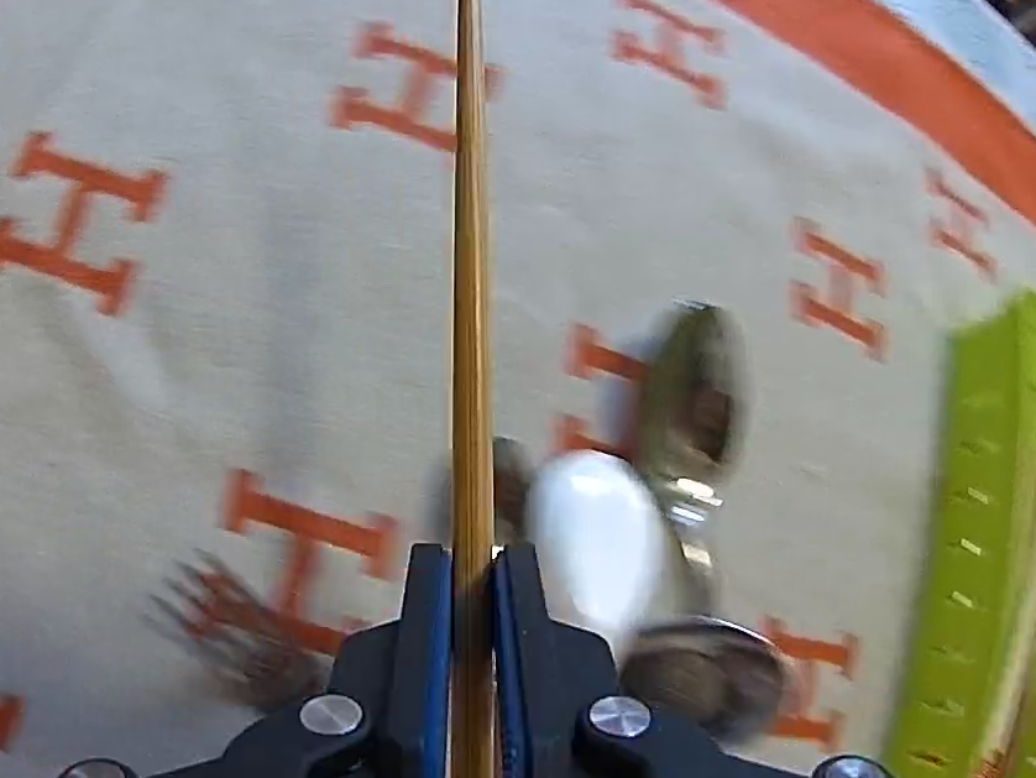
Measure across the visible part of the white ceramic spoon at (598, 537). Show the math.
Actual span ≈ 5.5 cm
Endpoints: (570, 451), (631, 636)
Span in the image = √((631 - 570)² + (636 - 451)²) = 195 px
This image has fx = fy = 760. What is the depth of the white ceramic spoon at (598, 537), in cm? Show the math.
Distance = focal length · actual span / span in the image = 760 · 5.5 / 195 = 21.4 cm
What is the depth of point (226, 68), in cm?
21.4
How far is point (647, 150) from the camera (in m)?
0.253
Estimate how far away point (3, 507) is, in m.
0.172
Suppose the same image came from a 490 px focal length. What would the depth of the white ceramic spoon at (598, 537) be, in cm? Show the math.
Distance = focal length · actual span / span in the image = 490 · 5.5 / 195 = 13.8 cm
